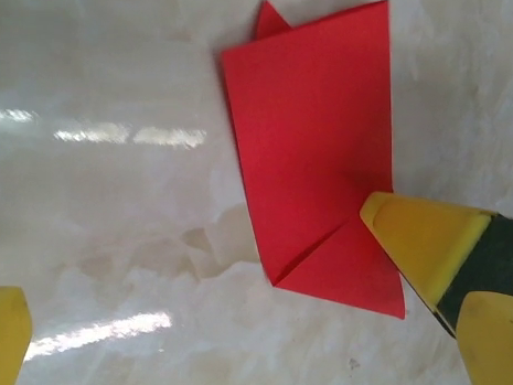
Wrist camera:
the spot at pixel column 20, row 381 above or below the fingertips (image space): below
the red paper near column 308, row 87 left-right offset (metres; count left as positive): -0.025
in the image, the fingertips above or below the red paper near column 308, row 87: below
